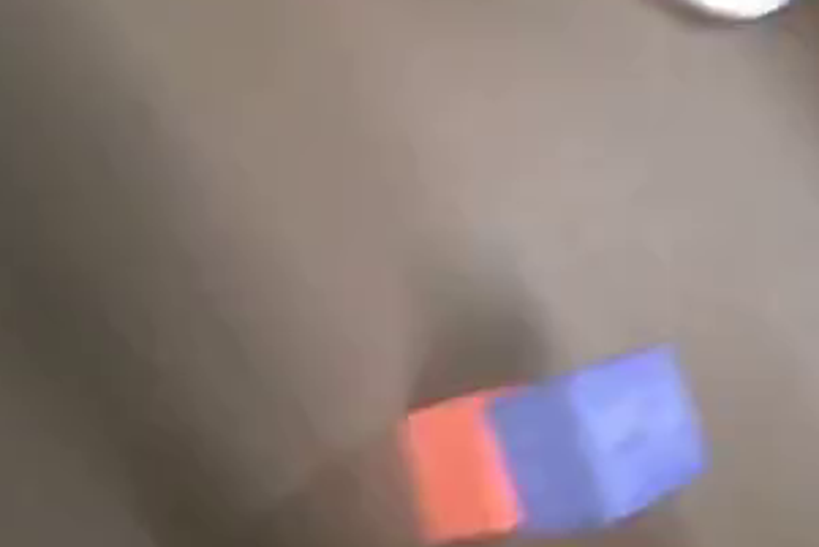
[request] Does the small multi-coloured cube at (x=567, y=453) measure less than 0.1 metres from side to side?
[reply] yes
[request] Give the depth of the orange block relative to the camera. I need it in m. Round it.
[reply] 0.47 metres
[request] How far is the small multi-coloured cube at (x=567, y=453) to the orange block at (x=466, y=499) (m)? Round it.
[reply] 0.07 metres
